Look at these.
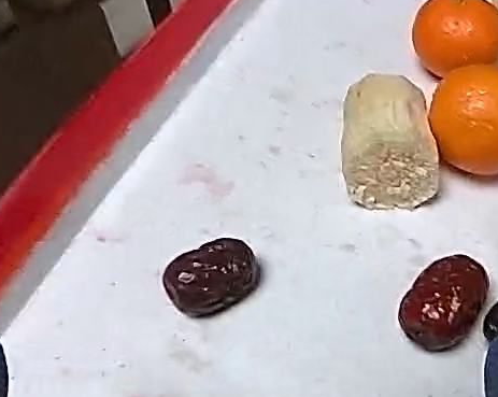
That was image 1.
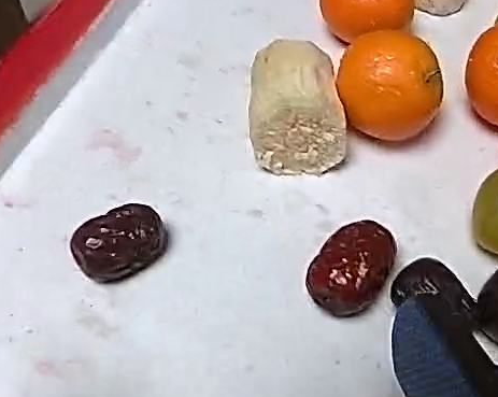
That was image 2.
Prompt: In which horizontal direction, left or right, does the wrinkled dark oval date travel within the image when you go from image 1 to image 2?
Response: left

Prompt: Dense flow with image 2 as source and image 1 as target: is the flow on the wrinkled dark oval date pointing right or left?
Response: right

